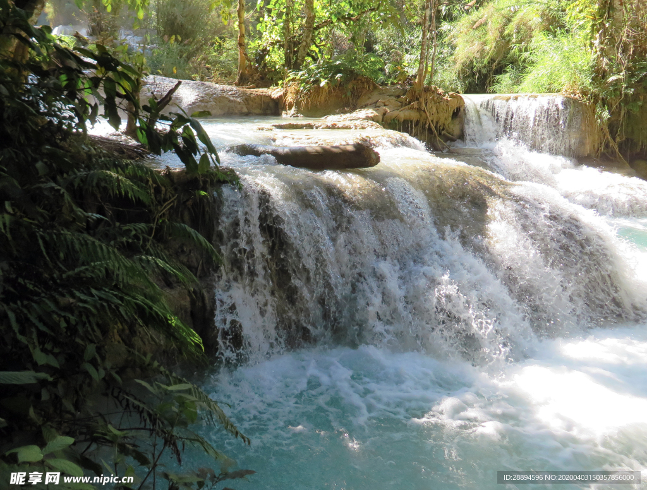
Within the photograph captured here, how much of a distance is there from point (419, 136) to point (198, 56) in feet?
30.3

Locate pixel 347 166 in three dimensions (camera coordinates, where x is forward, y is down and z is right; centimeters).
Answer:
(549, -97, 29)

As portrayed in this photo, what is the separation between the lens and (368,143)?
23.1ft

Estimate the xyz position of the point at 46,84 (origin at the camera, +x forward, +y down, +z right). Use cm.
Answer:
(210, -75, -130)

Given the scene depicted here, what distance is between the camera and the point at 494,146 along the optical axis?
9.88 m

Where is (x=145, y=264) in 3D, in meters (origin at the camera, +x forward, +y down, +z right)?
(2.43, 0.11, -0.97)

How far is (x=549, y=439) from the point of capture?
122 inches

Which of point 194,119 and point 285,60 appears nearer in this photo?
point 194,119

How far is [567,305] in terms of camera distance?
15.7 ft

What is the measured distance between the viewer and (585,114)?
384 inches

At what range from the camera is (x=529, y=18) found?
12.5 m

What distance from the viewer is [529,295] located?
479 centimetres

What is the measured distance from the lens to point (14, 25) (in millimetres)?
1806

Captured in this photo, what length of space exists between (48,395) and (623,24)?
476 inches

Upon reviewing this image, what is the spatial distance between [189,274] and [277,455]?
1290 millimetres

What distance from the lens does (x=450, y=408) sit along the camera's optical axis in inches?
133

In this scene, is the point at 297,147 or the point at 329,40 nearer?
the point at 297,147

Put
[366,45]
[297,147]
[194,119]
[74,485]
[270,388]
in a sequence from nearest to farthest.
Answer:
[74,485] < [194,119] < [270,388] < [297,147] < [366,45]

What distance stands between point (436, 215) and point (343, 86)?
231 inches

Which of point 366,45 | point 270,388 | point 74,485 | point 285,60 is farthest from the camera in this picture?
point 366,45

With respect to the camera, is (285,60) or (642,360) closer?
(642,360)

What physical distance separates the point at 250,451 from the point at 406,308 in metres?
2.14

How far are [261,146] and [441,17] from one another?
47.7 ft
